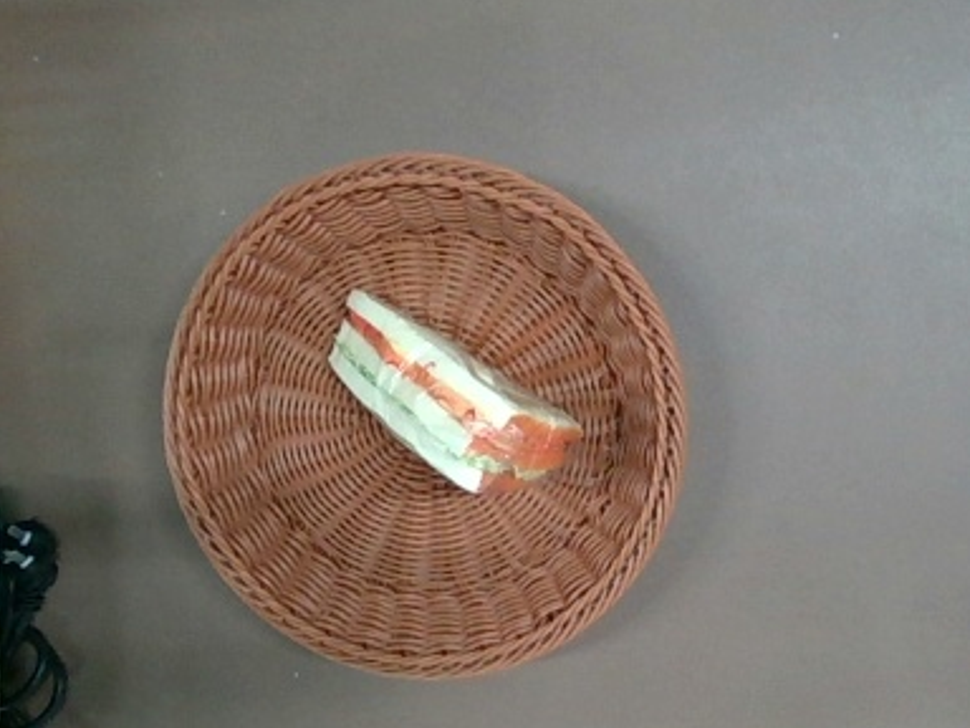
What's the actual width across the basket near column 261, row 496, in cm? 28.8 cm
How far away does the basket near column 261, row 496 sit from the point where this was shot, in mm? 582 mm
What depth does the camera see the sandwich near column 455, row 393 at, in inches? 19.1 in
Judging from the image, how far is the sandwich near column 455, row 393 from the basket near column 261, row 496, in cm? 16.8 cm
